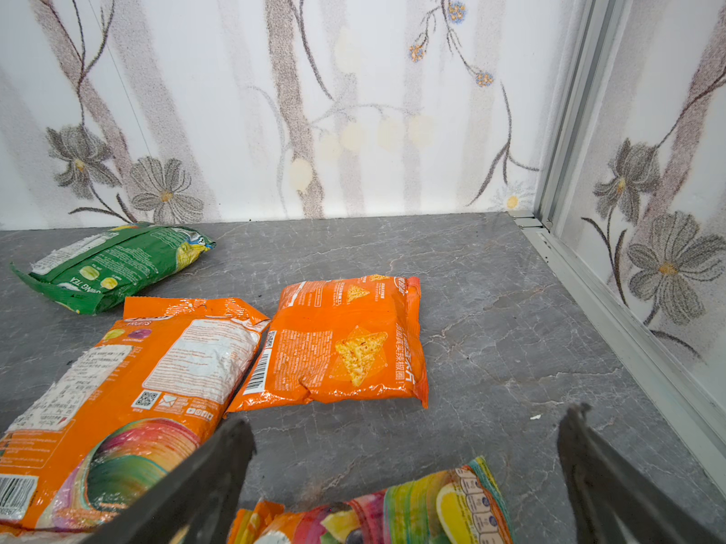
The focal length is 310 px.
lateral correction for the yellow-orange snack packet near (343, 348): left
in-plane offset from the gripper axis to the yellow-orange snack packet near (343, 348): left: 4 cm, then down: 7 cm
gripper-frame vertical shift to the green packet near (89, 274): down: 6 cm
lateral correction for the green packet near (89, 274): left
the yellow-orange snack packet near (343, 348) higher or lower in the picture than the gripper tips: higher
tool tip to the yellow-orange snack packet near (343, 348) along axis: 12 cm
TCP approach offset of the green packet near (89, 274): 20 cm
